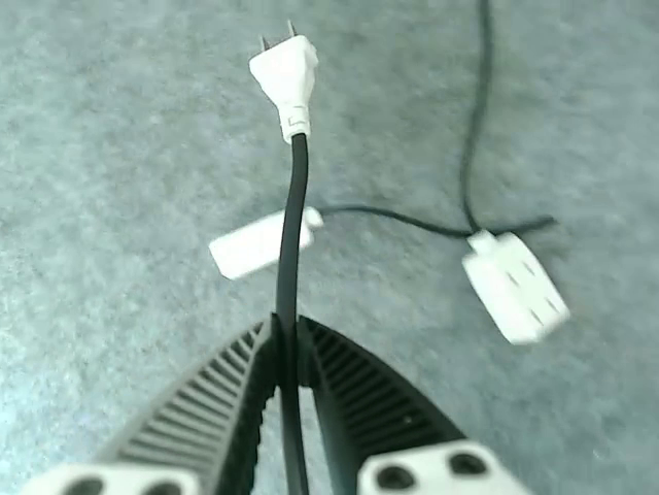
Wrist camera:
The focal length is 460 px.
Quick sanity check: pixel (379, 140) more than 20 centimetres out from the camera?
Yes
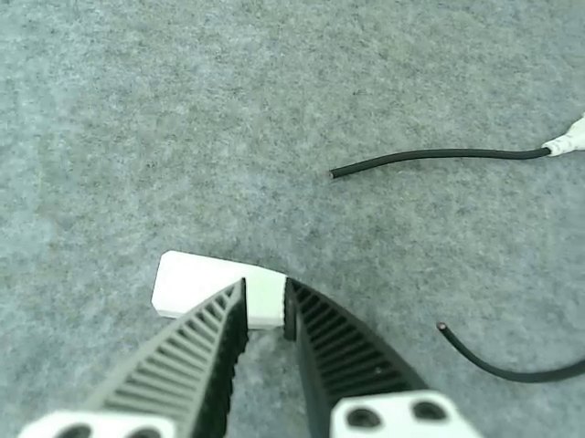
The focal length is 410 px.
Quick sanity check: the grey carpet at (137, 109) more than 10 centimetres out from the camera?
Yes
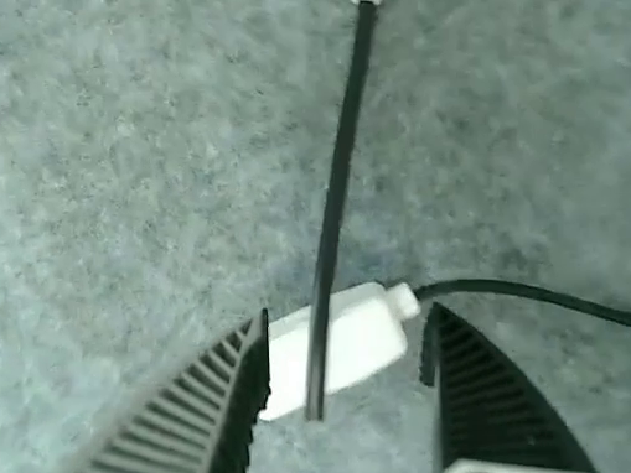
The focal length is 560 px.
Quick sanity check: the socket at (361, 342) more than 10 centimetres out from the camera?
Yes
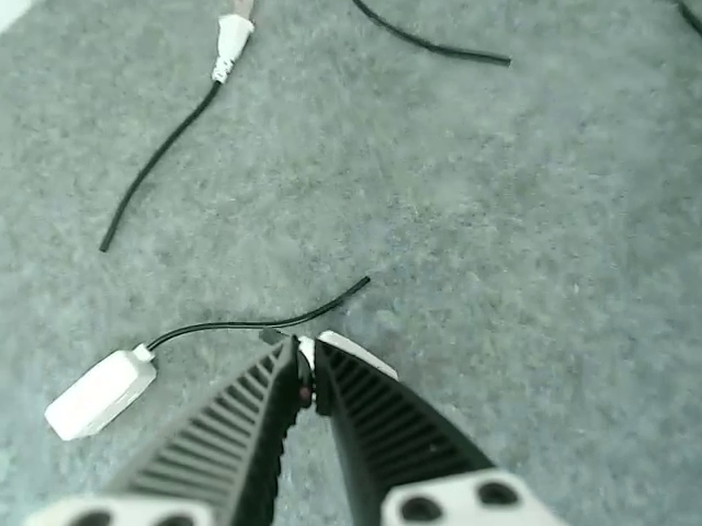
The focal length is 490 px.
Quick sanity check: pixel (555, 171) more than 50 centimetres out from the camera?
No
